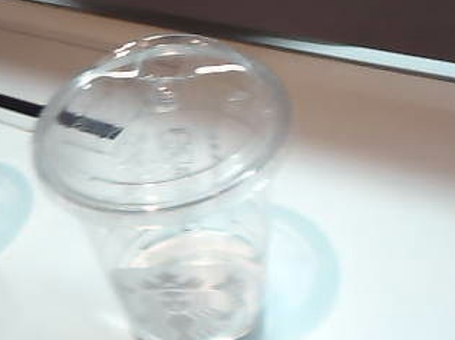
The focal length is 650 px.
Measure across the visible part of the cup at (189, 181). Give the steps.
True span ≈ 13.0 cm
Opposite edges: (115, 52), (262, 307)
Span in the image = √((262 − 115)² + (307 − 52)²) = 294 px
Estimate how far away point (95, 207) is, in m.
0.213
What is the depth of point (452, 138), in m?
0.417
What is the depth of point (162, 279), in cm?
24.5
